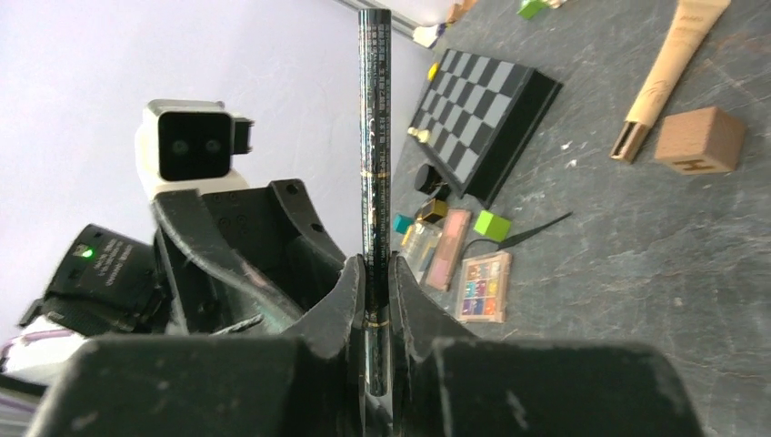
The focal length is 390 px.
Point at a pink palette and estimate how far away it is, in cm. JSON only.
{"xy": [447, 248], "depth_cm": 51.0}
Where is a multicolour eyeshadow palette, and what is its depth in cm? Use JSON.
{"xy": [484, 287], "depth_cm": 41.0}
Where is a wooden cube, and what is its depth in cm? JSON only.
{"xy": [700, 138], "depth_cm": 22.6}
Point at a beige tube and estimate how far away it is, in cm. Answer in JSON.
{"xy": [668, 68], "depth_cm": 28.2}
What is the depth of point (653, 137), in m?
0.290
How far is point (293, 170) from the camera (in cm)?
86.3
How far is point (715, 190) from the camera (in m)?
0.239
